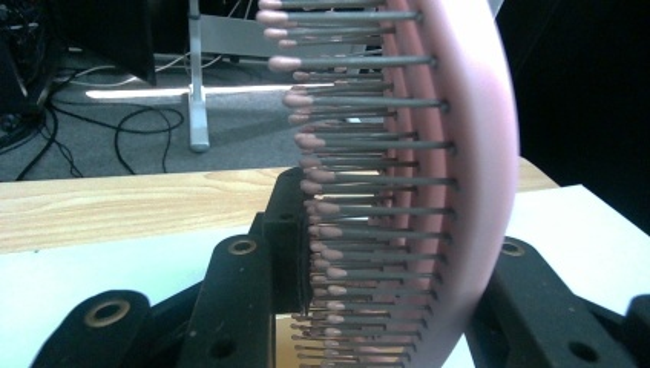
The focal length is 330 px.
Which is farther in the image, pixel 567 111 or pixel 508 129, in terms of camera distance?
pixel 567 111

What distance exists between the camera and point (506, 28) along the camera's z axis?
1159 mm

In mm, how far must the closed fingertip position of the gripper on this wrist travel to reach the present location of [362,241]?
44

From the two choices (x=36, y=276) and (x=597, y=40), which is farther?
(x=597, y=40)

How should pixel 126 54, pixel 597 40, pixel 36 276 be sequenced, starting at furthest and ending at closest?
pixel 126 54 → pixel 597 40 → pixel 36 276

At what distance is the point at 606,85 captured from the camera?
1.000 meters

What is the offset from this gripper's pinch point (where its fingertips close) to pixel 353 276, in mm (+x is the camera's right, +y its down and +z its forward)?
(-4, 12, -42)

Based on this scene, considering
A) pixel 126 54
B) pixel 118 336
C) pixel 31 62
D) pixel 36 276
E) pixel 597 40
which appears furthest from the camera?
pixel 126 54

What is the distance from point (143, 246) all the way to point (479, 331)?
0.800 ft

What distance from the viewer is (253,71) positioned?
6.321 ft

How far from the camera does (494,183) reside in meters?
0.055

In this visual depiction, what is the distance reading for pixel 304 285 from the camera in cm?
8.4

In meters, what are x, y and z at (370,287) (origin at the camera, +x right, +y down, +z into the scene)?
(0.010, 0.023, 0.073)

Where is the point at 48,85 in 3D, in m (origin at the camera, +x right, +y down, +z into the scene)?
(-1.070, -0.385, 1.276)

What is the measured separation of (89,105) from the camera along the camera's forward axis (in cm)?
137.4

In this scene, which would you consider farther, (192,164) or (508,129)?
(192,164)

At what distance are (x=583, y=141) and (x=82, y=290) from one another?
51.73 inches

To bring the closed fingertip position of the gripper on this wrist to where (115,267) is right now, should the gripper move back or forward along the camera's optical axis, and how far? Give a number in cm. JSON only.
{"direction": "forward", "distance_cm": 11.5}

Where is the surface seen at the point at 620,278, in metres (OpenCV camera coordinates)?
(0.292, 0.093, 0.327)

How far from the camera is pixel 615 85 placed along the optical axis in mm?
972

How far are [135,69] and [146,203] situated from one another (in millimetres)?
1377

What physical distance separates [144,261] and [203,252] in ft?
0.130

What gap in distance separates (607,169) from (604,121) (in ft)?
0.478

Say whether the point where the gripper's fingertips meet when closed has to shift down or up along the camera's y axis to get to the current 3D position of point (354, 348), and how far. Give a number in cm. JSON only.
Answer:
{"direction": "down", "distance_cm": 3.4}

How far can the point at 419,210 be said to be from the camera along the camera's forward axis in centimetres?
6.1

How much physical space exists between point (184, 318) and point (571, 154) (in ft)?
4.419

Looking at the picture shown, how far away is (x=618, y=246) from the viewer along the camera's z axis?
0.366m
